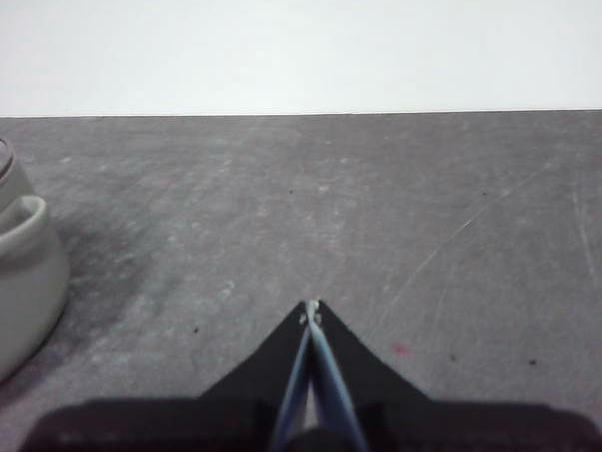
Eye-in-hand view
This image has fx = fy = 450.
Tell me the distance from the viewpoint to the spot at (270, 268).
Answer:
16.6 inches
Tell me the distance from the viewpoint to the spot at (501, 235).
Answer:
17.0 inches
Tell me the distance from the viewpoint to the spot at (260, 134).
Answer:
28.4 inches
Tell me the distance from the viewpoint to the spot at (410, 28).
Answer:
27.2 inches
